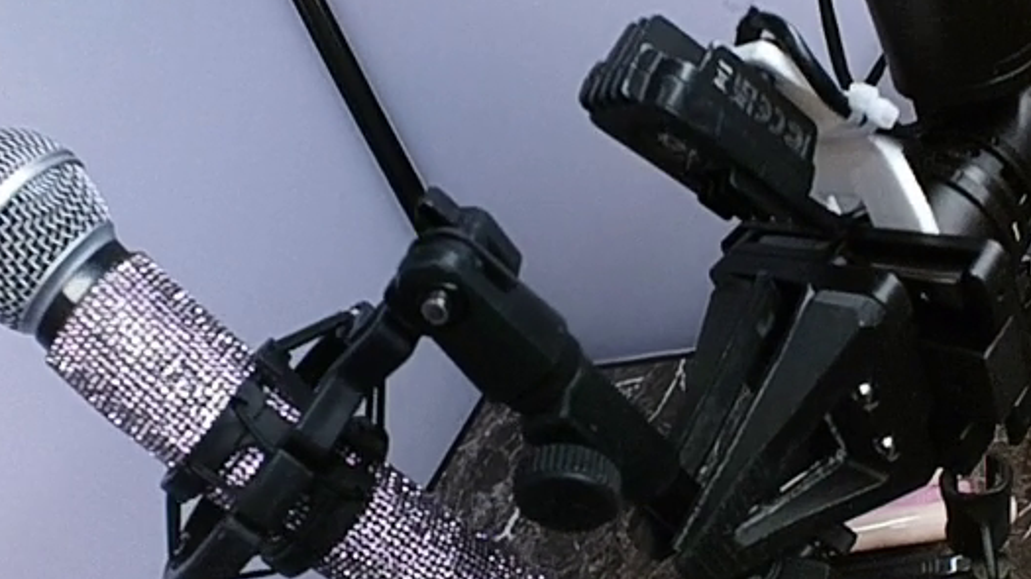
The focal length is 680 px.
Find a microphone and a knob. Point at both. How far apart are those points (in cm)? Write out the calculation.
Microphone: at (36, 256), depth: about 12.5 cm
Knob: at (564, 483), depth: about 12.4 cm
Offset in the image plane: about 13.0 cm
Depth offset = 12.5 - 12.4 = 0.1 cm
Straight-line distance = sqrt(offset in the image plane^2 + depth offset^2) = sqrt(13.0^2 + 0.1^2) = 13.0 cm
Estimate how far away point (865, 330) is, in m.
0.145
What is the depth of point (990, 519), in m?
0.271
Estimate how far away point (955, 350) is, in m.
0.143
